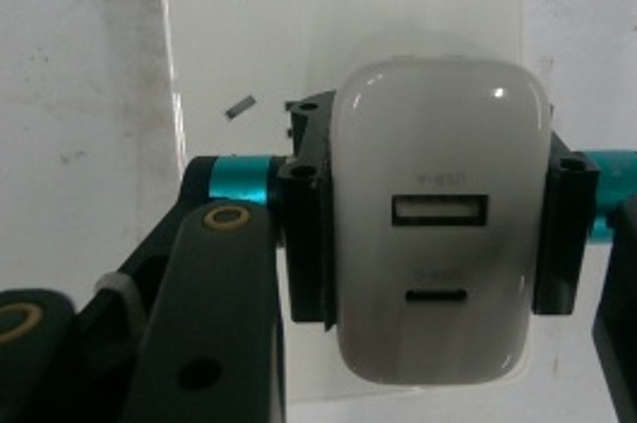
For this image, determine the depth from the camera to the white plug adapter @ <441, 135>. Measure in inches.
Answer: 3.2 in
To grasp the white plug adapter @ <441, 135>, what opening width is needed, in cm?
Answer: 3.4 cm
